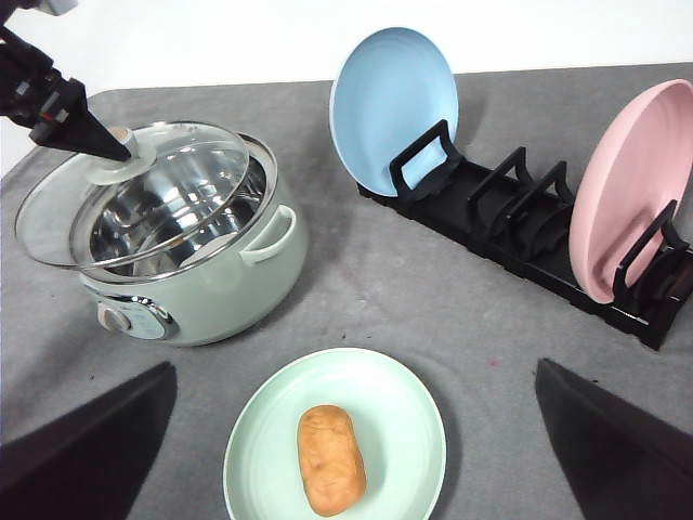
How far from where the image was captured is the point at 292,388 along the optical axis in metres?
0.50

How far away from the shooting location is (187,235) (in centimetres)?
47.6

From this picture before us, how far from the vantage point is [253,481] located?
1.473 feet

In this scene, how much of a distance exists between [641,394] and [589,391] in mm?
411

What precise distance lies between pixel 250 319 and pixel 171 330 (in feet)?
0.27

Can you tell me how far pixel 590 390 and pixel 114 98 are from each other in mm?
1190

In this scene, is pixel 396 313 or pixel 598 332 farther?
pixel 396 313

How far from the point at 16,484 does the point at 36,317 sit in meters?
0.71

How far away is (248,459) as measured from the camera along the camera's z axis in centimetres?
46.0

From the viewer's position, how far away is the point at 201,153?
0.58 meters

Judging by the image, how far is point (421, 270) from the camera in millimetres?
579

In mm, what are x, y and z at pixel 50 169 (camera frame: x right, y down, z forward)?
(-571, -166, 920)

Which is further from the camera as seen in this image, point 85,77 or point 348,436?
point 85,77

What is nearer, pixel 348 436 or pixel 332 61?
pixel 348 436

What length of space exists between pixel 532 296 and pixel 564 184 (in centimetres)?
13.8

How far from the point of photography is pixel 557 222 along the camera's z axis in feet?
1.82

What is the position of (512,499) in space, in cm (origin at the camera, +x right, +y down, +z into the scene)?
(12.8, 19.7, 40.3)

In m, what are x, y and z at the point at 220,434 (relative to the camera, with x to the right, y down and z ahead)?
(-0.136, 0.178, 0.495)

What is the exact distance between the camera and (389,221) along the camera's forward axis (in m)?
0.65

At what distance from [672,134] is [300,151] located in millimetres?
511

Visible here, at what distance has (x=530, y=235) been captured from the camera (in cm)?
55.6

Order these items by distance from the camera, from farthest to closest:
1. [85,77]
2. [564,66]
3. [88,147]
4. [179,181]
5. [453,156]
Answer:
[85,77]
[564,66]
[453,156]
[179,181]
[88,147]

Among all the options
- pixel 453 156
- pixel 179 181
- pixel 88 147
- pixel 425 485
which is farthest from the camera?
pixel 453 156
